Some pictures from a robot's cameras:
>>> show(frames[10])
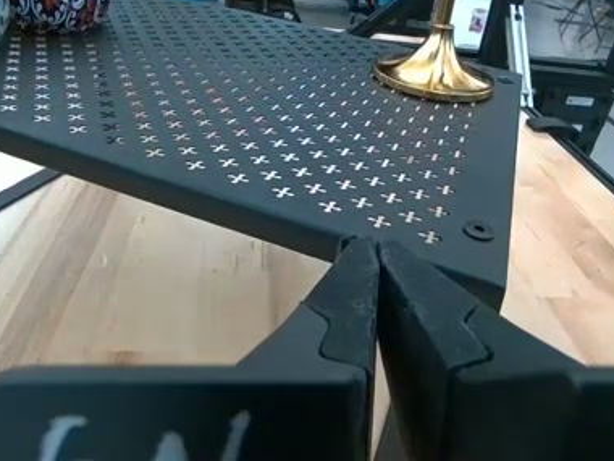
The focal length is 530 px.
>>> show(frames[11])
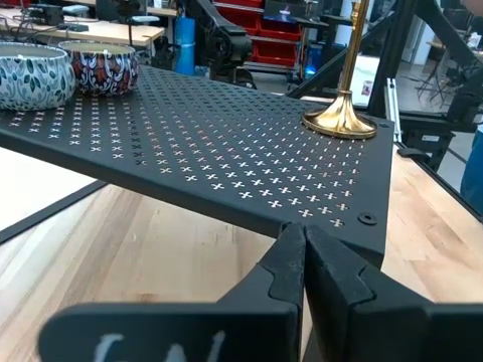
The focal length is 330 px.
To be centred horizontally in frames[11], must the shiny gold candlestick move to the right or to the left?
left

